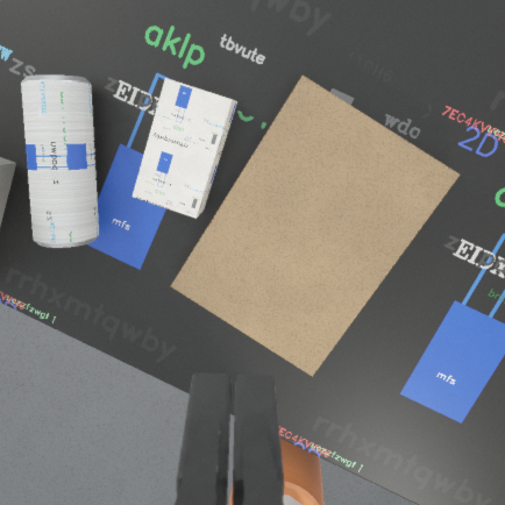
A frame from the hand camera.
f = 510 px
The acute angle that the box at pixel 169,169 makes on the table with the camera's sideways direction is 72 degrees.
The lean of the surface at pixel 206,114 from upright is 90 degrees.
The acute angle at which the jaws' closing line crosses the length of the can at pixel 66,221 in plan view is 88 degrees.
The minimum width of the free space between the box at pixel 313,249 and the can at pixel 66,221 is 7 cm.
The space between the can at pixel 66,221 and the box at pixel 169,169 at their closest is 3 cm.
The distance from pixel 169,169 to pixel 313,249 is 13 cm.
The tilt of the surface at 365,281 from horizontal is 0 degrees.
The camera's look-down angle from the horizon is 75 degrees.
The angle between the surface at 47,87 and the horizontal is 9 degrees.
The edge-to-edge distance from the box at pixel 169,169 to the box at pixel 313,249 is 1 cm.
